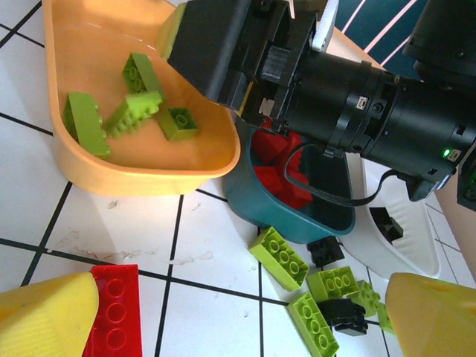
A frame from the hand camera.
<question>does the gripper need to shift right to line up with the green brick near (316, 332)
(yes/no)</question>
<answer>yes</answer>
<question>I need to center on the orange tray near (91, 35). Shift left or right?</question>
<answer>left</answer>
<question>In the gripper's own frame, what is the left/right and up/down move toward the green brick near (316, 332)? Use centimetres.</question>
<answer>7.9 cm to the right; 19.9 cm down</answer>
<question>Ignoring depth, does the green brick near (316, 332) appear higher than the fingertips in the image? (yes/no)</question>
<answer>no</answer>
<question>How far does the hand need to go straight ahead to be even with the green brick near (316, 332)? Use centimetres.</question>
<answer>around 12.9 cm</answer>
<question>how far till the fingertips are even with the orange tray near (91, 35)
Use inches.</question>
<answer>around 11.9 in</answer>
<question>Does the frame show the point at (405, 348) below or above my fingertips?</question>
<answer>below</answer>
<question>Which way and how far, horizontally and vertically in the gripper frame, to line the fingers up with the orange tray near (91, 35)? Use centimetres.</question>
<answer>16.9 cm to the left; 7.3 cm up</answer>
